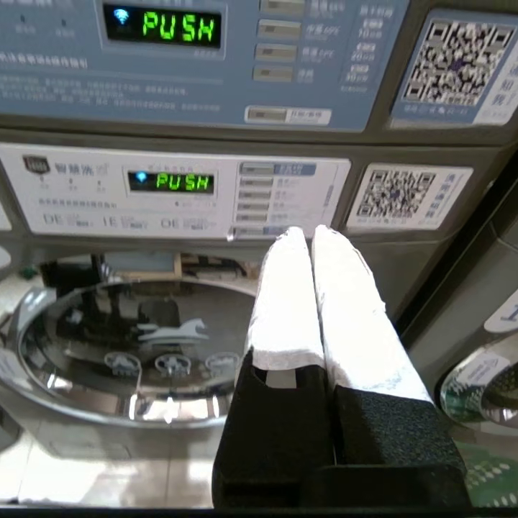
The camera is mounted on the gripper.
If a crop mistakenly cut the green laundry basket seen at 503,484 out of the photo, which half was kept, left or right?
Left.
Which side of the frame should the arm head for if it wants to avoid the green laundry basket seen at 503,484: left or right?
Left.
